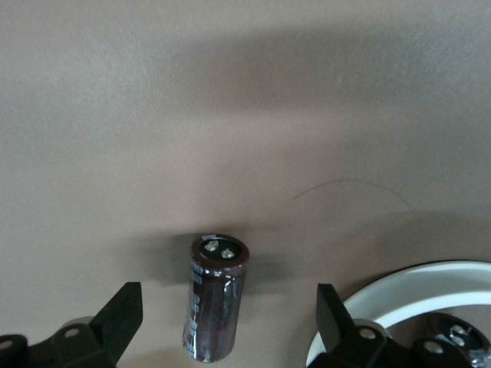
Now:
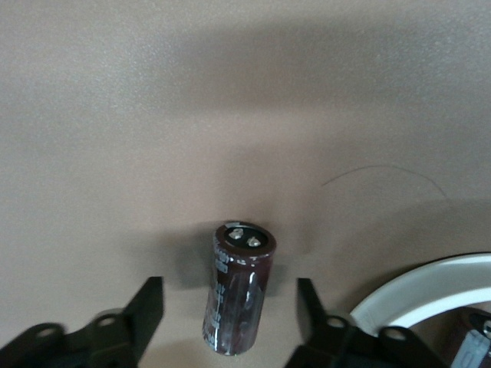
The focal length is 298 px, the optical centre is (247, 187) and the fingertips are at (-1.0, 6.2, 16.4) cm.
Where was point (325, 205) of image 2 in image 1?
[297, 217]
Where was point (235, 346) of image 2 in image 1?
[212, 353]
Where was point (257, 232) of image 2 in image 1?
[231, 244]
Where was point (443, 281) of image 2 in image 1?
[411, 288]
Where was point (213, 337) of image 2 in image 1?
[192, 345]
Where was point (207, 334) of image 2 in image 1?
[186, 342]
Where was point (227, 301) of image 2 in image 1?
[203, 311]
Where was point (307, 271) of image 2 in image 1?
[282, 279]
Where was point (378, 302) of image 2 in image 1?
[351, 308]
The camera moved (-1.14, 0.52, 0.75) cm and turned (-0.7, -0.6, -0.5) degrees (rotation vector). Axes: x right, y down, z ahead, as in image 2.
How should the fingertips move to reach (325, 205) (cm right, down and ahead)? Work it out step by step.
In image 1: (297, 217)
Lens distortion: small
With the camera's turn undone = (297, 217) rotated by (0.7, 0.6, 0.5) degrees = (300, 214)
Disparity in x = 300 - 325 = -25 px
Pixels from centre = 300 - 247 = 53 px
Depth = (focal length · move right - pixels from centre · move ahead) / disparity = (298 · (-1.14) - 53 · 0.75) / (-25) = (-339.72 - 39.75) / (-25) = -379.47 / (-25) = 15.2 cm
Right of the camera = (x - centre x) · depth / focal length = (325 - 247) · 15.2 / 298 = 4.0 cm
Down from the camera = (y - centre y) · depth / focal length = (205 - 187) · 15.2 / 298 = 0.9 cm
From the fingertips = (right, down, depth) - fingertips = (4.0, 0.9, 15.2) - (-1.0, 6.2, 16.4) = (5.0, -5.3, -1.2) cm
Is that point where the fingertips would close? no
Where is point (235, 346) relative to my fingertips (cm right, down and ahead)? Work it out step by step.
In image 1: (212, 353)
Lens distortion: small
With the camera's turn undone = (212, 353) rotated by (0.7, 0.6, 0.5) degrees = (214, 348)
Disparity in x = 214 - 235 = -21 px
Pixels from centre = 214 - 247 = -33 px
Depth = (focal length · move right - pixels from centre · move ahead) / disparity = (298 · (-1.14) - (-33) · 0.75) / (-21) = (-339.72 - (-24.75)) / (-21) = -314.97 / (-21) = 15.0 cm
Right of the camera = (x - centre x) · depth / focal length = (235 - 247) · 15.0 / 298 = -0.6 cm
Down from the camera = (y - centre y) · depth / focal length = (346 - 187) · 15.0 / 298 = 8.0 cm
From the fingertips = (right, down, depth) - fingertips = (-0.6, 8.0, 15.0) - (-1.0, 6.2, 16.4) = (0.4, 1.8, -1.4) cm
Is that point where the fingertips would close? maybe
